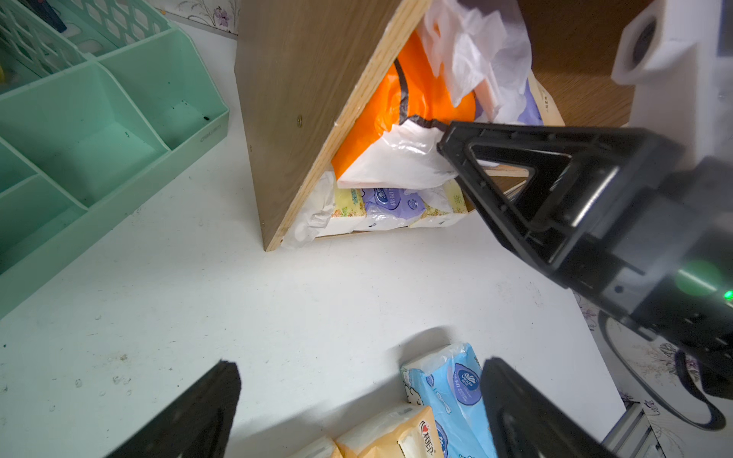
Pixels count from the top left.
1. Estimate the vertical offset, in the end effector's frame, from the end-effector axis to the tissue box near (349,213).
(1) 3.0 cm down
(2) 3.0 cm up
1
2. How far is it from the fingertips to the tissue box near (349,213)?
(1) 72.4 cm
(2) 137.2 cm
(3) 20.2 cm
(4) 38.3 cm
3
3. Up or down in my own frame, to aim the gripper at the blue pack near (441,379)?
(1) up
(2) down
2
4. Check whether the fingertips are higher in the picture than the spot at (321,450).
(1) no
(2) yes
2
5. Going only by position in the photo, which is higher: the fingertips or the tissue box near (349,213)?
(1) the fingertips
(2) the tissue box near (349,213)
2
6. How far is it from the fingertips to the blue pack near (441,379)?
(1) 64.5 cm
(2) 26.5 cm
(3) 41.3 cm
2
